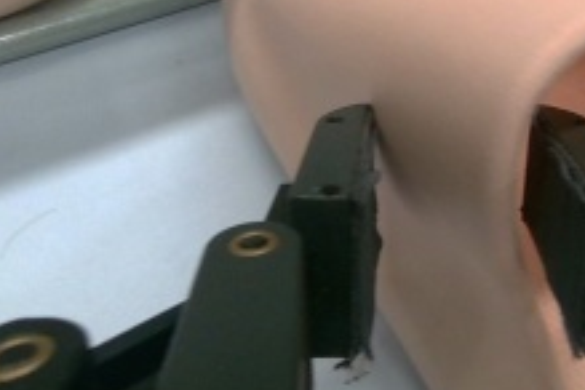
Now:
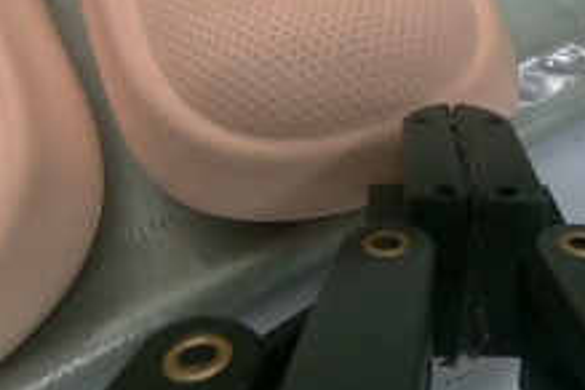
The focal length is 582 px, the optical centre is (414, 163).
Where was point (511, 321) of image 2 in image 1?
on the gripper
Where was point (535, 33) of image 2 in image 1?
out of view
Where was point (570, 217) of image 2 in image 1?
out of view
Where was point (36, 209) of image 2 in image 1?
out of view
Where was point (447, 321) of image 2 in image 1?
on the gripper
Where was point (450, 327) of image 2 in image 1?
on the gripper
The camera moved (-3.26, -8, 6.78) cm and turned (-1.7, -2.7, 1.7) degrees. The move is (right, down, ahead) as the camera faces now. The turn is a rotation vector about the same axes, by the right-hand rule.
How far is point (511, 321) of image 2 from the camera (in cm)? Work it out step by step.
Match in image 1: it moves with the camera, so can't triangulate
Estimated depth ≈ 8.3 cm
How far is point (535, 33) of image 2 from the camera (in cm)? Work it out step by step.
Match in image 1: out of view, so can't triangulate
Estimated depth ≈ 16.3 cm
